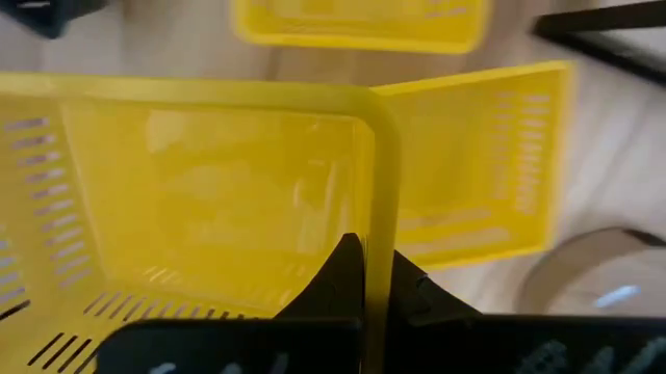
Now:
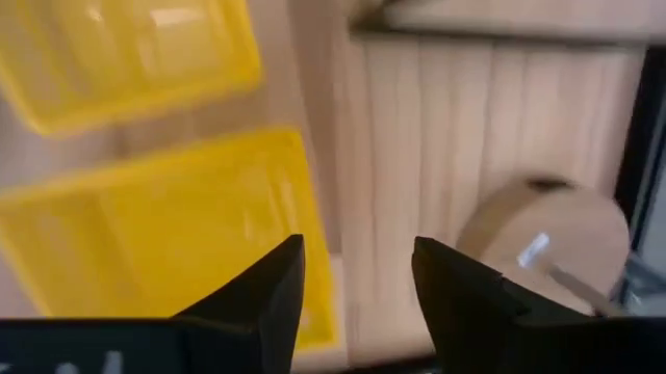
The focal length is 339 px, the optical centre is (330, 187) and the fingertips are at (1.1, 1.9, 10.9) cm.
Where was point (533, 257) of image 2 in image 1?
[615, 302]
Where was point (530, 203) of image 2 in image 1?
[634, 251]
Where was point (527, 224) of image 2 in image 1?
[623, 271]
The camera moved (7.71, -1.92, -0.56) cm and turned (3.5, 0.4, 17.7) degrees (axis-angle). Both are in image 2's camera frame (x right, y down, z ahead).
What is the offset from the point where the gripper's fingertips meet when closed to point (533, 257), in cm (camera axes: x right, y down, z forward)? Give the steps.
Same point in image 1: (615, 302)
Lens distortion: small
Corrected for the turn = (615, 302) rotated by (-3.5, -0.4, -17.7) degrees = (640, 231)
Parallax in x = 640 − 533 = 107 px
Pixels from centre = 640 − 330 = 310 px
Depth = (focal length × move right − pixels from centre × move ahead) / parallax = (339 × 7.71 − 310 × (-0.56)) / 107 = (2613.69 − (-173.6)) / 107 = 2787.29 / 107 = 26.0 cm
Right of the camera = (x − centre x) × depth / focal length = (533 − 330) × 26.0 / 339 = 15.6 cm
Down from the camera = (y − centre y) × depth / focal length = (257 − 187) × 26.0 / 339 = 5.4 cm
Offset = (right, down, depth) − fingertips = (15.6, 5.4, 26.0) − (1.1, 1.9, 10.9) = (14.5, 3.5, 15.1) cm
Would closing now pinch that exact spot? no
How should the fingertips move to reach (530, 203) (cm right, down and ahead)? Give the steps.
Same point in image 1: (634, 251)
Lens distortion: small
Corrected for the turn = (634, 251) rotated by (-3.5, -0.4, -17.7) degrees = (639, 176)
Parallax in x = 639 − 530 = 109 px
Pixels from centre = 639 − 330 = 309 px
Depth = (focal length × move right − pixels from centre × move ahead) / parallax = (339 × 7.71 − 309 × (-0.56)) / 109 = (2613.69 − (-173.04)) / 109 = 2786.73 / 109 = 25.6 cm
Right of the camera ≈ 15.3 cm
Down from the camera ≈ 1.2 cm
Offset = (right, down, depth) − fingertips = (15.3, 1.2, 25.6) − (1.1, 1.9, 10.9) = (14.2, -0.7, 14.7) cm
Would closing now pinch that exact spot? no
